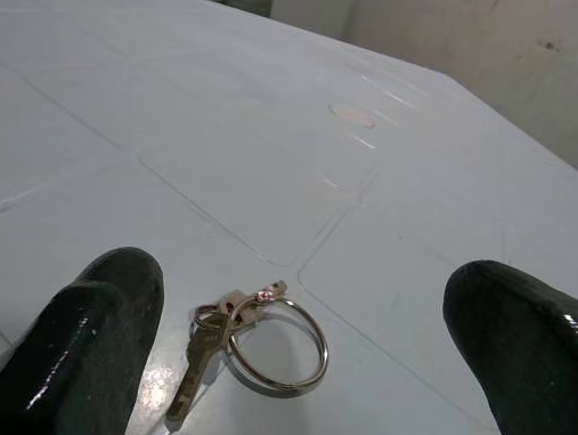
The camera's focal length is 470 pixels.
what depth is the keys near (247,339) at
In m, please. Just the number.

0.167

Going by depth from the camera, is the surface at (328,321) the nearer one relative to the surface at (460,179)? Return a boolean.

True

I need to know if the surface at (218,227) is closer than 0.1 metres to the camera. Return a boolean.

False

I'd like to know the distance between the keys near (247,339) and the surface at (536,304). In m, please. Just the number.

0.111

Compute the depth of the surface at (388,393) in camera coordinates. In m, please. Just the number.

0.169

What is the distance between the camera and the surface at (84,25) in m? Just the number.

0.423

Let me know the depth of the surface at (89,200). In m, please. Just the number.

0.206

